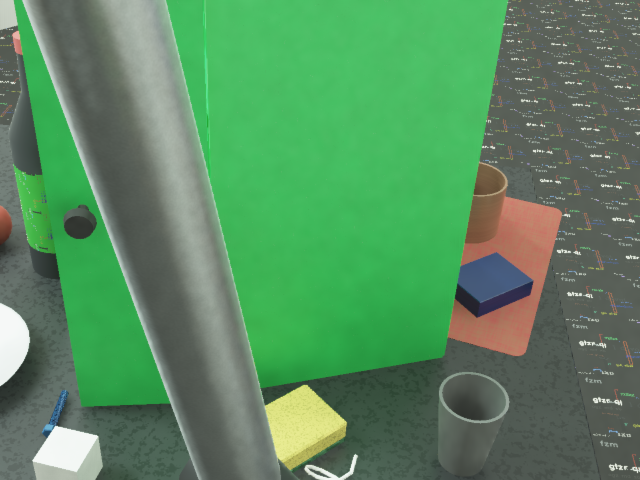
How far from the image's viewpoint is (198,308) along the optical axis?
1.558 feet

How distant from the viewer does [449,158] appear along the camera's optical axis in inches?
31.70

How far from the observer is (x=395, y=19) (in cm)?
70.6

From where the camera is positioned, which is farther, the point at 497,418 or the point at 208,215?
the point at 497,418

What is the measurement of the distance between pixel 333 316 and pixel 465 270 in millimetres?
247

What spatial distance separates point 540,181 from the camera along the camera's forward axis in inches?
118.06

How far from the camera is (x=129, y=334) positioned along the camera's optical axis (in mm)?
826

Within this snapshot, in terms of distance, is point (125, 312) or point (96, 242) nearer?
point (96, 242)

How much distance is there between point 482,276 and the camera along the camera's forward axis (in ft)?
3.449

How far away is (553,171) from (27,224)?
237.6 cm

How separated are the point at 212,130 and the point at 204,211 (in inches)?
11.27

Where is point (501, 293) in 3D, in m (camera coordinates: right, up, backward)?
(0.219, -0.064, -1.026)

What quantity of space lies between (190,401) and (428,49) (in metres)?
0.375

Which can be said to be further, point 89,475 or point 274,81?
point 89,475

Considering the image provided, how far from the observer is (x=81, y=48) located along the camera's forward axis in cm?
36.0

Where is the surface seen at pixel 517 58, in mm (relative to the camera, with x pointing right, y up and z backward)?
(898, 825, -3872)

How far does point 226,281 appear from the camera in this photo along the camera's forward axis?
48.6 centimetres
